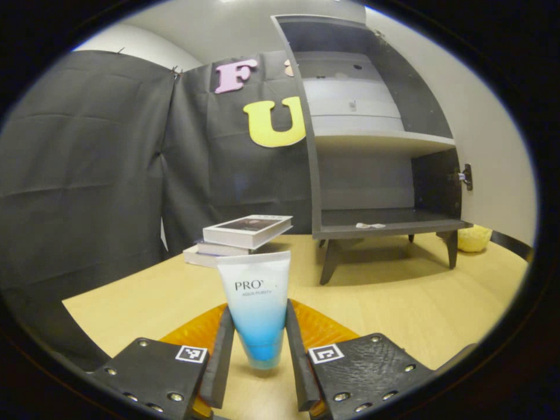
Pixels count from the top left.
A straight line from the upright cosmetic tube at [256, 306] to point [235, 175] would be 83.3 centimetres long.
Of point [286, 132] and the table at [399, 303], nearest the camera position is the table at [399, 303].
Looking at the upright cosmetic tube at [256, 306] and point [177, 88], what sits nearer the lens is the upright cosmetic tube at [256, 306].
From the viewpoint of this photo, point [209, 189] is 88.6 centimetres away.
From the lens, point [235, 175] is about 87.6 centimetres away.
Point [254, 72] appears at a camera distance of 84.5 centimetres.
The range from the camera to point [288, 172] is 86.2 centimetres.
The real-world distance between the table at [399, 303] and point [288, 172] is approximately 75.6 centimetres.
